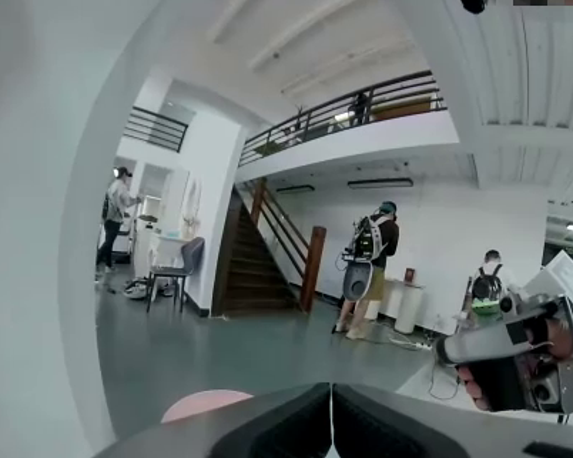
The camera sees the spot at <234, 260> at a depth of 3.23 m.
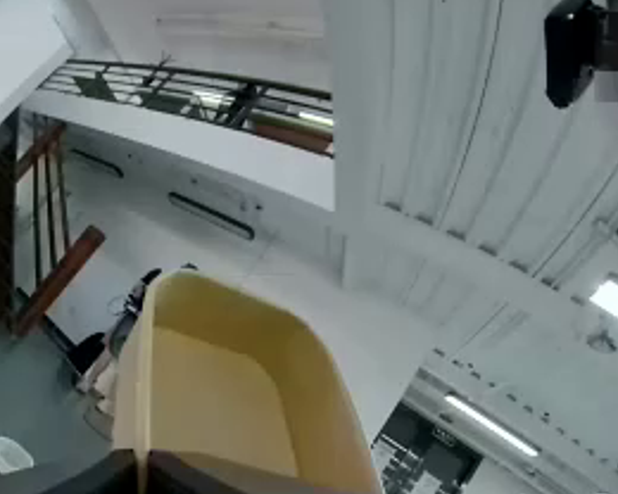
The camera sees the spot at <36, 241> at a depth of 2.93 m.
